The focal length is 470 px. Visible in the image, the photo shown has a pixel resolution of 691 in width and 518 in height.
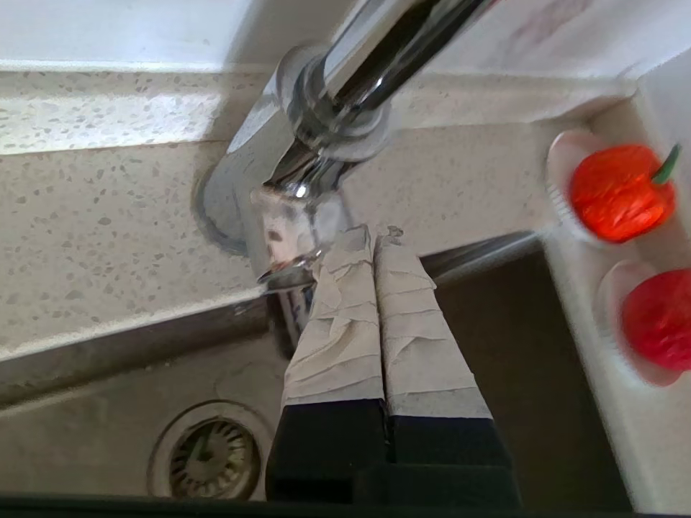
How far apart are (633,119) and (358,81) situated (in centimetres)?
37.1

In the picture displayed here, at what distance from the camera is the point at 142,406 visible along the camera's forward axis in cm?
37.2

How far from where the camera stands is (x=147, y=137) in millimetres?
209

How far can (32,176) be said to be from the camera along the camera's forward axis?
0.18m

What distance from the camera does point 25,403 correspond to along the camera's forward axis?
33.0cm

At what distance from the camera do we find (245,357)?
42.2 cm

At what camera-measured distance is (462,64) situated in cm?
27.4

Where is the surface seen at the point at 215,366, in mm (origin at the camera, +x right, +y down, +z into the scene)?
(-116, 95, 407)

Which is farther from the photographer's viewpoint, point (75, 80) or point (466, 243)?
point (466, 243)

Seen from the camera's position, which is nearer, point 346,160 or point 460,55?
point 346,160

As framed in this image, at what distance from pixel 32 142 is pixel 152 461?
282 millimetres

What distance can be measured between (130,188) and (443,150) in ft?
0.64

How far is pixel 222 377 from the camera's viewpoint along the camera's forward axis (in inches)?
16.07

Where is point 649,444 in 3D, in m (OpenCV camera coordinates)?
(0.234, 0.143, 0.367)

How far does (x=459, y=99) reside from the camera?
30.2 cm

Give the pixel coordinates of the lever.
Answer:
(285,244)

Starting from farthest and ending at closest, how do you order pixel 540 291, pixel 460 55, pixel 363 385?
pixel 540 291 > pixel 460 55 > pixel 363 385

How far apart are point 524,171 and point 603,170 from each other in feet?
0.24
